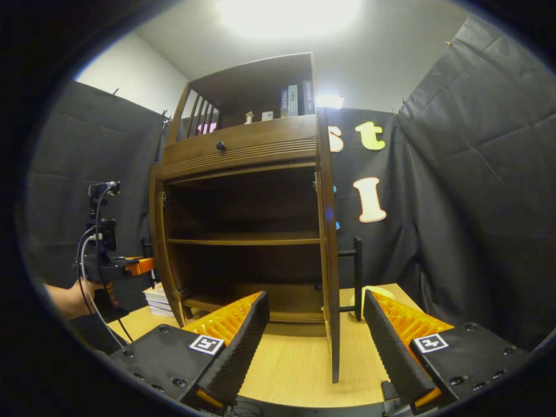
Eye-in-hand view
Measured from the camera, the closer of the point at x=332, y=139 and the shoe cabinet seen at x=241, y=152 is the shoe cabinet seen at x=241, y=152.
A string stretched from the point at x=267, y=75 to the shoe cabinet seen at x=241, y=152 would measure 20.4 inches.
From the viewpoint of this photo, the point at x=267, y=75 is 27.7 inches away.
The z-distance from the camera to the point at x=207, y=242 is 23.0 inches.
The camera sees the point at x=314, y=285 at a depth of 32.3 inches.
